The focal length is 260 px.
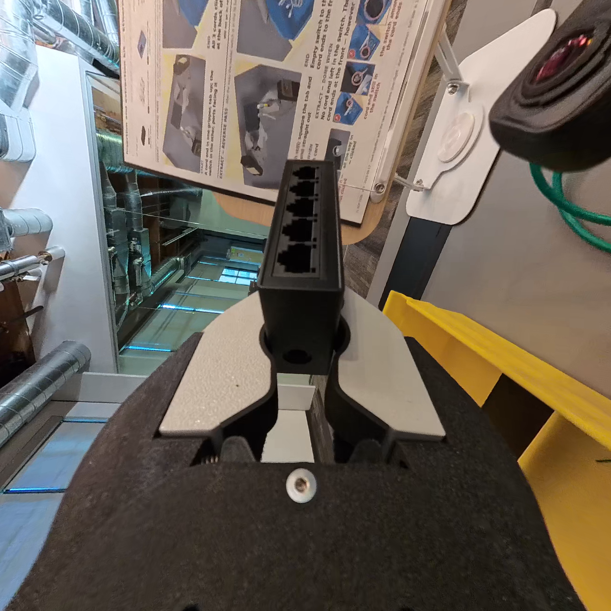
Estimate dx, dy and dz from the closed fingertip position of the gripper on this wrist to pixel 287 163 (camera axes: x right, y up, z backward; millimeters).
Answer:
(-7, 56, 28)

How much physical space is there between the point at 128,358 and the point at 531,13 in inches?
153.97

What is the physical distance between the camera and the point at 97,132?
2.85 meters

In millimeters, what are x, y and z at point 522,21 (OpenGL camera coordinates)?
(256, 335, -302)

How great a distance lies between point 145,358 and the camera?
3242mm

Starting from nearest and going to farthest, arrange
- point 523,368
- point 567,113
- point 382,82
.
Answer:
point 567,113 → point 523,368 → point 382,82

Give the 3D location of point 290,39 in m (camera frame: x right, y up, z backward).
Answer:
(-0.016, 0.288, -0.277)

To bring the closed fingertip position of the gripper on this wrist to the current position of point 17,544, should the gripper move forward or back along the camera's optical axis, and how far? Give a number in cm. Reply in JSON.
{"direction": "forward", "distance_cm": 175.4}

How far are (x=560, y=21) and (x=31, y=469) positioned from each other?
3.86 metres

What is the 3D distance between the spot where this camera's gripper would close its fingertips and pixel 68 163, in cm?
302.9

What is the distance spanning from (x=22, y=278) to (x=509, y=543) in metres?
3.40

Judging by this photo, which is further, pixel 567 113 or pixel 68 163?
pixel 68 163

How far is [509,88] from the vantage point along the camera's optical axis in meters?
0.09

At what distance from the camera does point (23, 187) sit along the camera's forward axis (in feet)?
7.04

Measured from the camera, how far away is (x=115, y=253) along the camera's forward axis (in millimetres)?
3144

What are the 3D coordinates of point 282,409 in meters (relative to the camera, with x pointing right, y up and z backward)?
(-0.310, -1.400, -3.444)

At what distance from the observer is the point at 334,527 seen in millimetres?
44

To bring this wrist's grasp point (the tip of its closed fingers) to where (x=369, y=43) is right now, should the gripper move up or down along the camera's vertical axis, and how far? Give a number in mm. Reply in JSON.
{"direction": "up", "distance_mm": 261}

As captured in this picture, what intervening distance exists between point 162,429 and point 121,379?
360.1 cm

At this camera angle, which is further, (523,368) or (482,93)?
(482,93)

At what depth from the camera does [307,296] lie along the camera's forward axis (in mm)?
71

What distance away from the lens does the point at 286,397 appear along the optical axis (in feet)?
11.07

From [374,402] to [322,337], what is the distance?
26 millimetres

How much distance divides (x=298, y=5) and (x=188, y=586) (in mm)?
420

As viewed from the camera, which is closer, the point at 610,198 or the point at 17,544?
the point at 610,198

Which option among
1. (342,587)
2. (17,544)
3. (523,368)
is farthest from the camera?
(17,544)

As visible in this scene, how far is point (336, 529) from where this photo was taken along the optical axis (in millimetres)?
44
